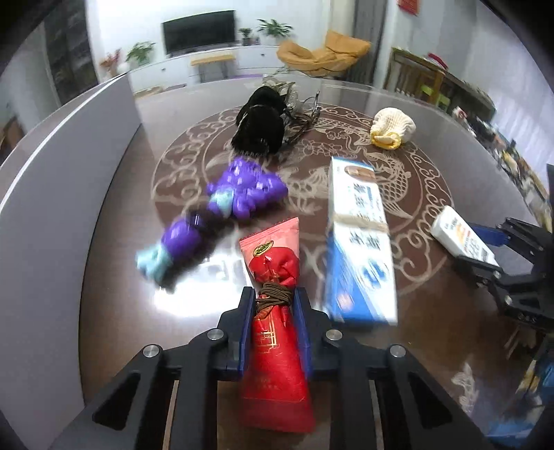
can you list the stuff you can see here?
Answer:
there's a red packet, a purple and teal item, a blue and white box-like item, something black and bunched up, a few whitish items, black grippers, a patterned table, and a tan chair and some plants in the background.
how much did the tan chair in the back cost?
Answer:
i can't tell what the chair cost from a photo.
Report the point-to-point distance between the spot at (212, 107) and the red tube located at (277, 346).
Answer:
I get 35.9 cm.
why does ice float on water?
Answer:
ice floats because water expands as it freezes, which makes ice less dense than liquid water.
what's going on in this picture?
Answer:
a black gripper is reaching toward a red tube-like packet on a dark patterned table with other items scattered around, and another black gripper is off to the right.
Give me the direct distance from the spot at (366, 117) to the spot at (204, 114).
Answer:
My estimate is 27.1 cm.
